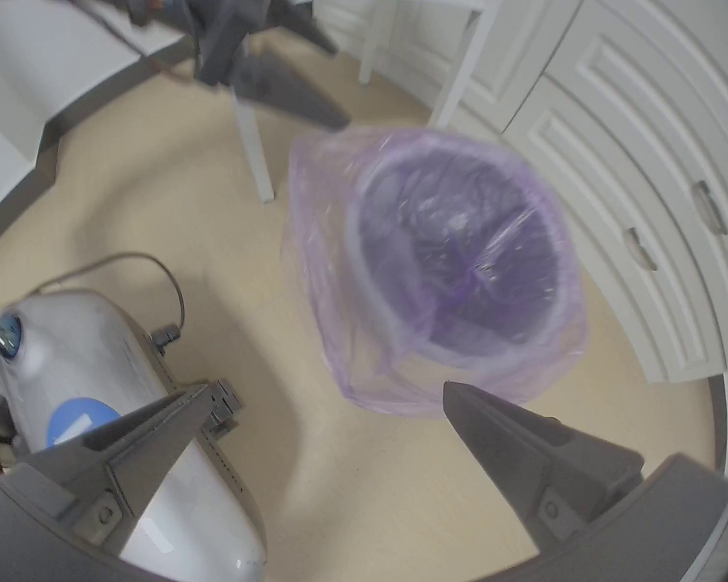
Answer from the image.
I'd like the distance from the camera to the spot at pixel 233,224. Roughly 444 mm
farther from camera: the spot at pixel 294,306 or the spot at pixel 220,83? The spot at pixel 294,306
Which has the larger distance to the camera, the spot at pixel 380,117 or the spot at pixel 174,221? The spot at pixel 380,117
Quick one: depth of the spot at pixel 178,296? Roughly 389 mm
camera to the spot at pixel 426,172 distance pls Roughly 267 mm
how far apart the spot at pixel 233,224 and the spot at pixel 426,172 Roughly 373 mm
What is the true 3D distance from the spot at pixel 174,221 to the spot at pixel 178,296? Roughly 170 mm
